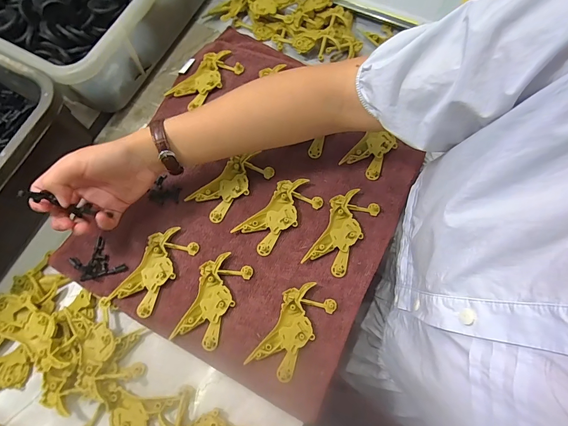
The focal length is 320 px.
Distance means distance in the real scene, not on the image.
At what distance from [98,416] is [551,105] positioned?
0.46 metres

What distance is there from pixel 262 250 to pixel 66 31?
0.36 metres

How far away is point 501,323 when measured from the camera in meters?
0.21

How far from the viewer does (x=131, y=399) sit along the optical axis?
330 mm

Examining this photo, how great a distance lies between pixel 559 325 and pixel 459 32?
197mm

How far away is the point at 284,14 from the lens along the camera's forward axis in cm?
45.8

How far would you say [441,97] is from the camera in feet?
0.79

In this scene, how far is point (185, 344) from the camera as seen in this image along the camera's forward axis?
345 millimetres

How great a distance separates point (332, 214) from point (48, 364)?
33.4 centimetres

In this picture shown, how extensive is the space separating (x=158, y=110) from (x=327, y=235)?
0.940 feet

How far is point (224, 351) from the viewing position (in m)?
0.34

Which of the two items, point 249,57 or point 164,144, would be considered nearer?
point 164,144

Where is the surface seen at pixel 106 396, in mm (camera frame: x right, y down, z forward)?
(-180, 187, 324)

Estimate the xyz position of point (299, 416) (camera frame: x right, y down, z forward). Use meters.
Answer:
(0.016, 0.205, 0.323)

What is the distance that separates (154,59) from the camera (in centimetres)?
45.6

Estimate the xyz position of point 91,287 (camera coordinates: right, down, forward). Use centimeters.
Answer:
(-21.7, 8.5, 36.0)

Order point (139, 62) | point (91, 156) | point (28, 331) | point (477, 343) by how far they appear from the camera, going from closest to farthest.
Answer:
point (477, 343) < point (91, 156) < point (28, 331) < point (139, 62)

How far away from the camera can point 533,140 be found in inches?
7.51

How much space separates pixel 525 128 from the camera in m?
0.20

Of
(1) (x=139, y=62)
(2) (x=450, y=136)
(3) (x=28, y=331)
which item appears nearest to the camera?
(2) (x=450, y=136)

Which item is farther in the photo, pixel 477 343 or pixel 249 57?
pixel 249 57

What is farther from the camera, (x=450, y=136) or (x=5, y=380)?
(x=5, y=380)

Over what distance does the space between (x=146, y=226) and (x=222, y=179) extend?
107mm
